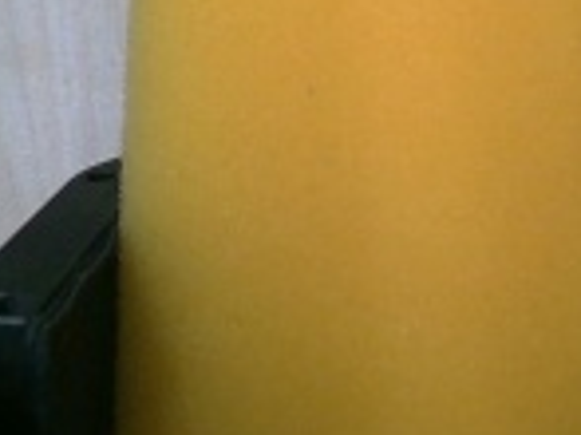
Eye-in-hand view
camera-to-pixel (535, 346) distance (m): 0.072
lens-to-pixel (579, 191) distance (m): 0.072
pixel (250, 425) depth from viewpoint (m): 0.075
